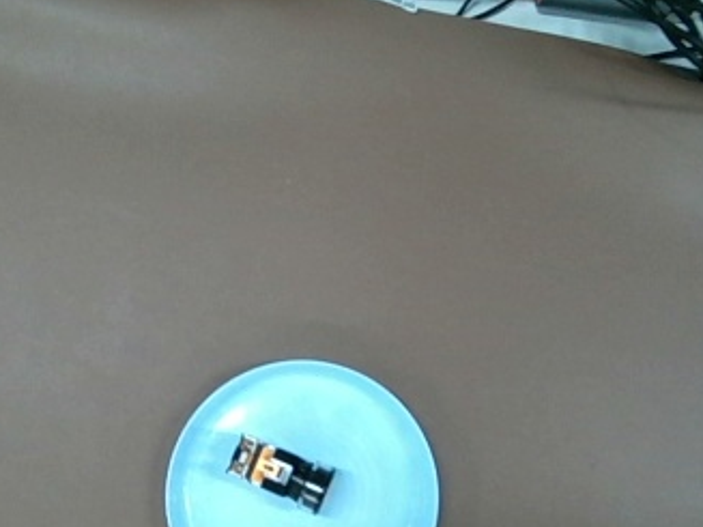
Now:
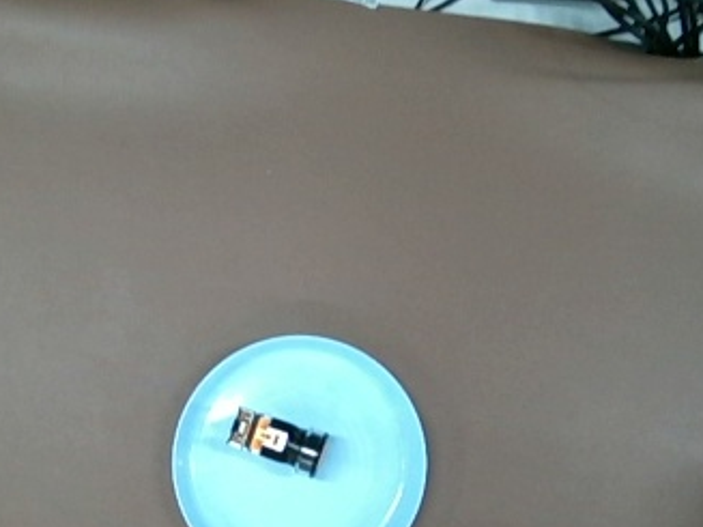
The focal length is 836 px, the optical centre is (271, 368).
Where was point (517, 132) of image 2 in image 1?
[556, 156]
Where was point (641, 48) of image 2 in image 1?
[696, 75]
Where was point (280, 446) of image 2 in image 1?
[283, 479]
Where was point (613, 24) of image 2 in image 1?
[668, 47]
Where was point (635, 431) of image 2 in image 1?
[661, 485]
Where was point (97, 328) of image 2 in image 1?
[95, 337]
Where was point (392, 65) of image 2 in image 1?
[428, 75]
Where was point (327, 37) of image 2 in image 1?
[361, 40]
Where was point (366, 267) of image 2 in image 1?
[387, 291]
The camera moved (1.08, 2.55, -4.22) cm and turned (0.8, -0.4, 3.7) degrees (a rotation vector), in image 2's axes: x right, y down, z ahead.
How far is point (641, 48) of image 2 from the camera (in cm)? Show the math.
Same point in image 1: (696, 75)
Lens distortion: small
With the camera's turn undone = (696, 75) rotated by (-0.8, 0.4, -3.7) degrees = (682, 60)
Disparity in x = 682 - 641 = 41 px
Pixels from centre = 682 - 271 = 411 px
Depth = (focal length · move right - pixels from centre · move ahead) / disparity = (836 · 1.08 - 411 · (-4.22)) / 41 = (902.88 - (-1734.42)) / 41 = 2637.3 / 41 = 64.3 cm
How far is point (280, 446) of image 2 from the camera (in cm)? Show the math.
Same point in image 1: (283, 479)
Lens distortion: small
With the camera's turn undone = (283, 479) rotated by (-0.8, 0.4, -3.7) degrees = (296, 490)
Disparity in y = 490 - 446 = 44 px
Pixels from centre = 490 - 368 = 122 px
Depth = (focal length · move down - pixels from centre · move ahead) / disparity = (836 · 2.55 - 122 · (-4.22)) / 44 = (2131.8 - (-514.84)) / 44 = 2646.64 / 44 = 60.2 cm
